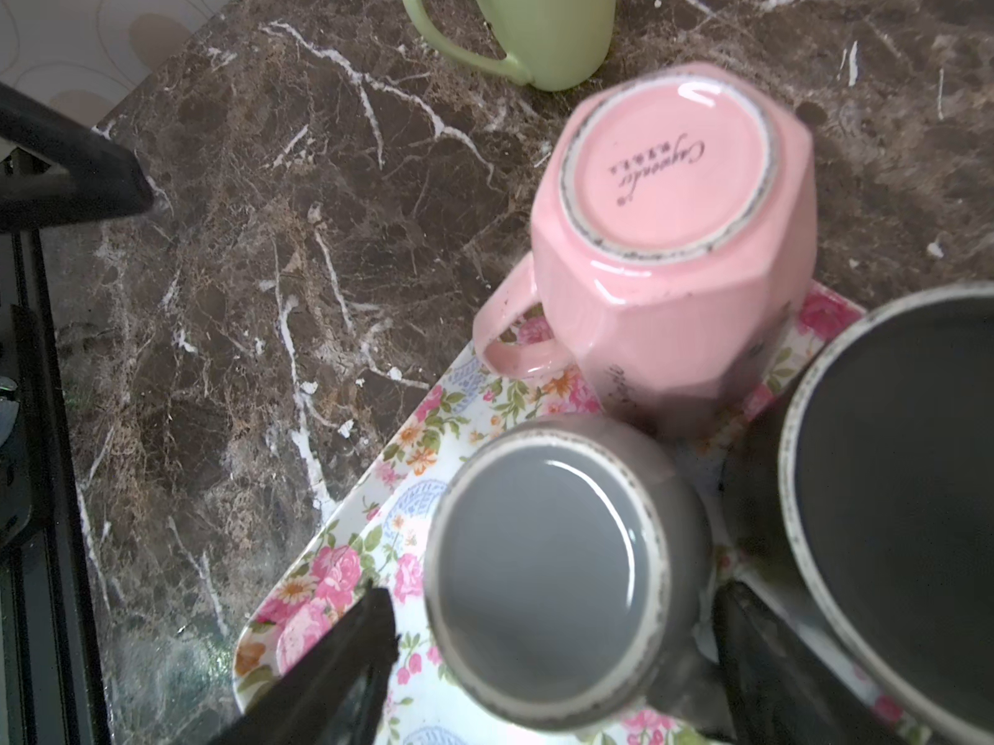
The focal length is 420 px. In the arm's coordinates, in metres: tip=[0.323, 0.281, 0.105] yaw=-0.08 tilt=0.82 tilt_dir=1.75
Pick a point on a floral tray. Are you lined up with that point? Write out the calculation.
Floral tray: at (372, 541)
Going straight down, the gripper lands at: (552, 606)
Offset right in the picture ≈ -0.117 m
Offset up in the picture ≈ 0.007 m
Picture right, in the arm's axes = (cos(yaw), sin(yaw)) = (cos(-0.08), sin(-0.08)) = (0.997, -0.080)
Picture up, in the arm's axes = (-sin(yaw), cos(yaw)) = (0.080, 0.997)
Move = offset right × picture right + offset up × picture up = -0.117 × (0.997, -0.080) + 0.007 × (0.080, 0.997) = (-0.116, 0.016) m
Goal = tip + move = (0.323, 0.281) + (-0.116, 0.016) = (0.207, 0.297) m
Distance to move = √((-0.116)² + 0.016²) = 0.117 m
Lined up (within 0.02 m)? 0.117 ≥ 0.02, so no
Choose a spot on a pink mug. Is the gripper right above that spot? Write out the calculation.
Pink mug: at (666, 267)
Going straight down, the gripper lands at: (552, 606)
Offset right in the picture ≈ 0.031 m
Offset up in the picture ≈ 0.064 m
Picture right, in the arm's axes = (cos(yaw), sin(yaw)) = (cos(-0.08), sin(-0.08)) = (0.997, -0.080)
Picture up, in the arm's axes = (-sin(yaw), cos(yaw)) = (0.080, 0.997)
Move = offset right × picture right + offset up × picture up = 0.031 × (0.997, -0.080) + 0.064 × (0.080, 0.997) = (0.036, 0.061) m
Goal = tip + move = (0.323, 0.281) + (0.036, 0.061) = (0.359, 0.342) m
Distance to move = √(0.036² + 0.061²) = 0.071 m
Lined up (within 0.02 m)? 0.071 ≥ 0.02, so no
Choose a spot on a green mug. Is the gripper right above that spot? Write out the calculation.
Green mug: at (554, 35)
Going straight down, the gripper lands at: (552, 606)
Offset right in the picture ≈ -0.012 m
Offset up in the picture ≈ 0.244 m
Picture right, in the arm's axes = (cos(yaw), sin(yaw)) = (cos(-0.08), sin(-0.08)) = (0.997, -0.080)
Picture up, in the arm's axes = (-sin(yaw), cos(yaw)) = (0.080, 0.997)
Move = offset right × picture right + offset up × picture up = -0.012 × (0.997, -0.080) + 0.244 × (0.080, 0.997) = (0.008, 0.244) m
Goal = tip + move = (0.323, 0.281) + (0.008, 0.244) = (0.331, 0.525) m
Distance to move = √(0.008² + 0.244²) = 0.244 m
Lined up (within 0.02 m)? 0.244 ≥ 0.02, so no
